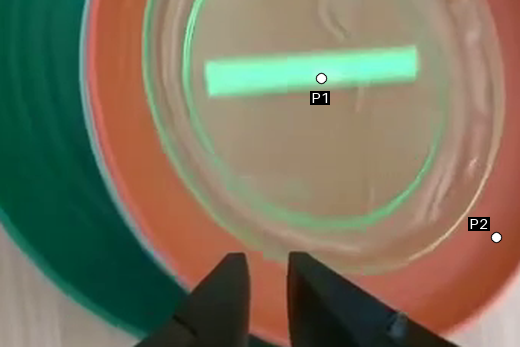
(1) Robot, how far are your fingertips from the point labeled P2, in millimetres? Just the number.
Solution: 139
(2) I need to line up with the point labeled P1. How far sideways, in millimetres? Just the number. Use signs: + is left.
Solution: -33
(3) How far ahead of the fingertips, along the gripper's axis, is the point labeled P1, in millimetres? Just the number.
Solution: 113
